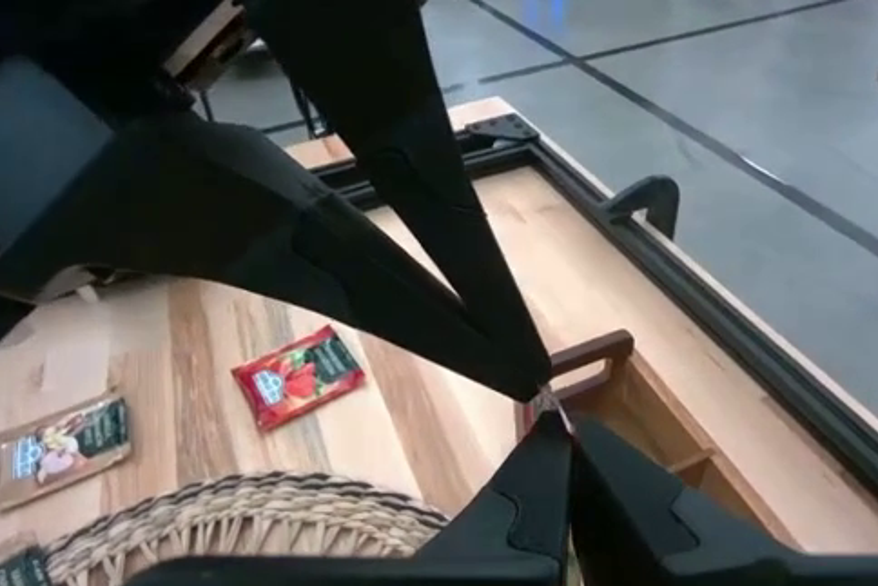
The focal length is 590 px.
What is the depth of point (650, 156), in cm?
237.7
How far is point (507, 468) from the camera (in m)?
0.081
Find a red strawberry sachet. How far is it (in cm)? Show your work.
Location: (287, 381)
Endpoints: (250, 400), (348, 353)
Span in pixels = √((348 − 250)² + (400 − 353)²) = 109 px
Physical span ≈ 7.1 cm
Distance from the camera = focal length × physical span / span in pixels = 590 × 7.1 / 109 = 38.4 cm
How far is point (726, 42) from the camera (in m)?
3.255
